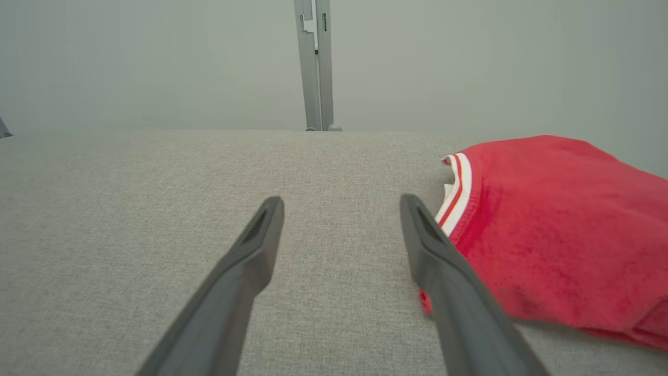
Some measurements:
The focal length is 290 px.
how far away is the spot at pixel (264, 190) from the camera in this shot -> ~31.2 centimetres.
Estimate the camera's range to the spot at pixel (185, 112). -> ~78.8 centimetres.
If I drew a straight line from the spot at pixel (185, 112) to the spot at pixel (106, 59), how long would it be? -> ~23.0 centimetres.
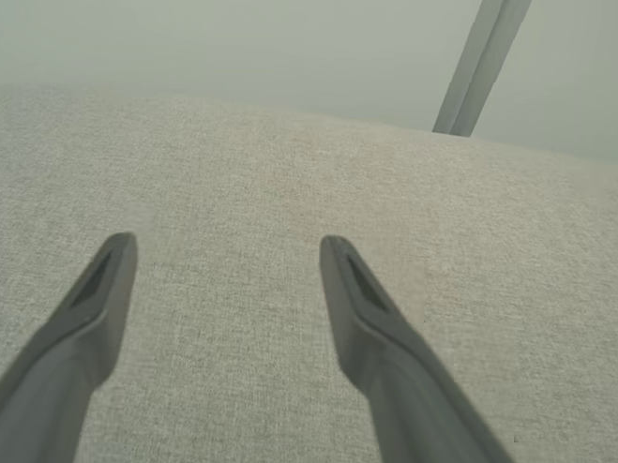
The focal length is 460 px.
how far away is the spot at pixel (290, 360) from the camera in this shot -> ~21.6 centimetres.
Estimate the camera's range to the spot at pixel (144, 337). -> ~20.6 centimetres.
If I drew a straight line from the spot at pixel (144, 337) to the spot at pixel (27, 396), how long would it be? -> ~15.3 centimetres.
